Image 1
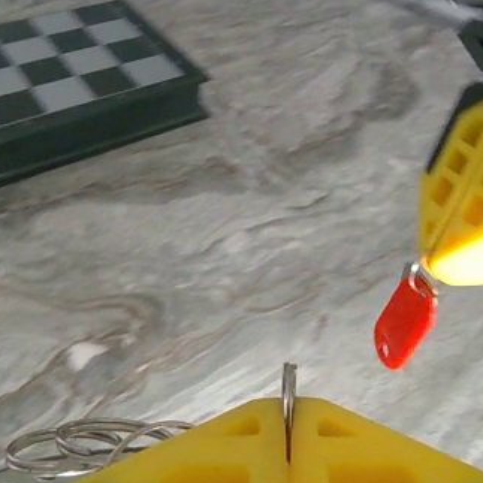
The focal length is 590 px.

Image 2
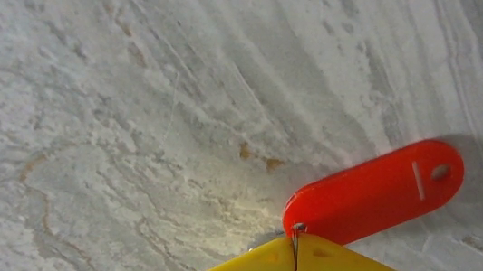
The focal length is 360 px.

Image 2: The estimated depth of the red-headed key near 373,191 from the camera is 9.1 cm.
